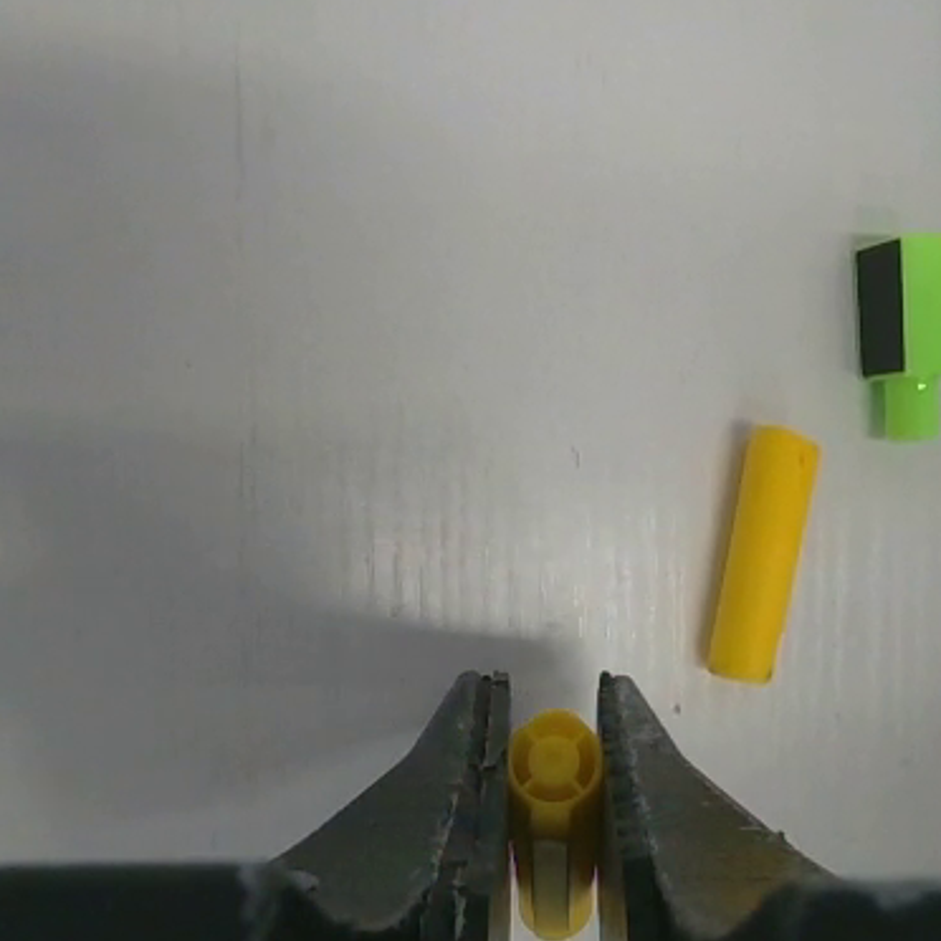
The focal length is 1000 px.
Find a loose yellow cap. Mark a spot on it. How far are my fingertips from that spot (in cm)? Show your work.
Where the fingertips would meet: at (560, 697), depth ≈ 14.9 cm
Loose yellow cap: at (765, 552), depth ≈ 15.9 cm
Ahead = object depth − fingertip depth = 15.9 − 14.9 = 1.0 cm
Right of the fingertips ≈ 3.3 cm
Down from the fingertips ≈ -2.2 cm
Straight-line distance = √(ahead² + right² + down²) = √(1.0² + 3.3² + (-2.2)²) = 4.1 cm
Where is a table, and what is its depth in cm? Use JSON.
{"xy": [130, 266], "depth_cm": 12.8}
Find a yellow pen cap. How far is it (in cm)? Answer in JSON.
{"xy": [555, 777], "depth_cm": 11.3}
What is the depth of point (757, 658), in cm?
16.1
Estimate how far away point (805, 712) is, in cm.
17.7
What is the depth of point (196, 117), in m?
0.130
